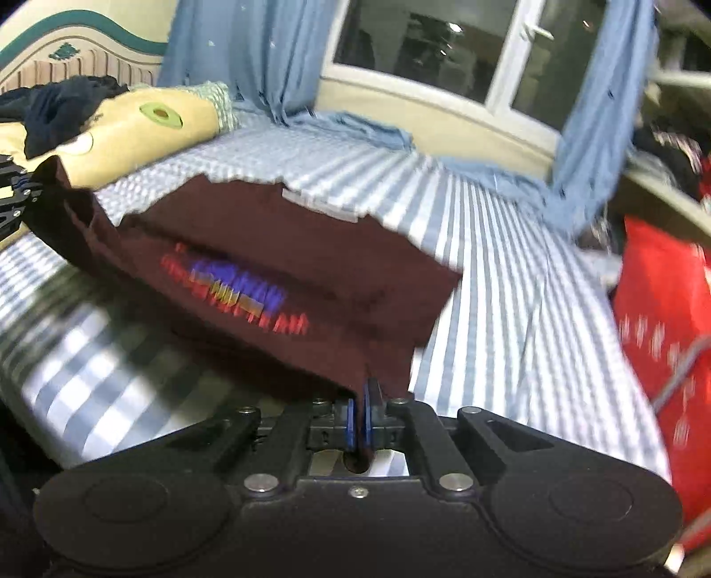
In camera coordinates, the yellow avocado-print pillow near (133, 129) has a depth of 0.61m.
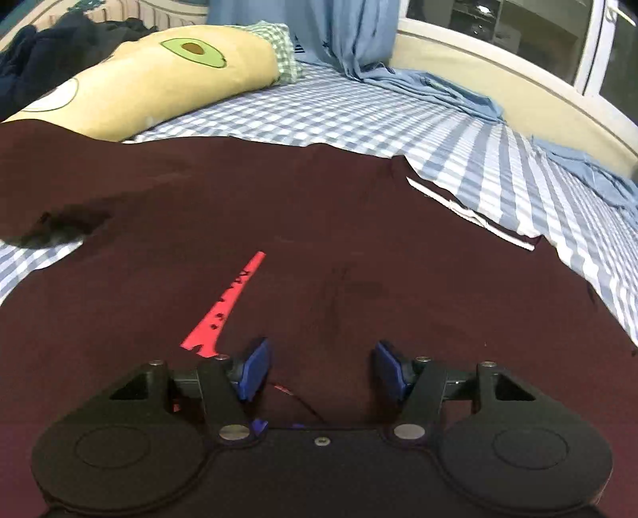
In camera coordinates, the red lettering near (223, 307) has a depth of 0.18m.
